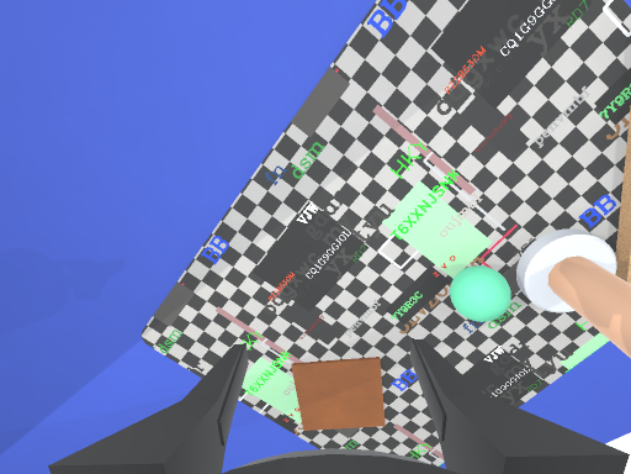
- further back: the ball at pixel 480,294 or the tile at pixel 339,393: The tile.
- measured distance point 620,77 to the ball at pixel 480,294: 0.23 meters.
- point 403,40 to the tile at pixel 339,393 dist: 0.40 meters.
- point 492,64 depth (from camera): 0.31 meters.
- deeper object, point 565,367 vs point 620,77: Point 565,367.
- line length point 565,367 to point 81,433: 0.66 meters.
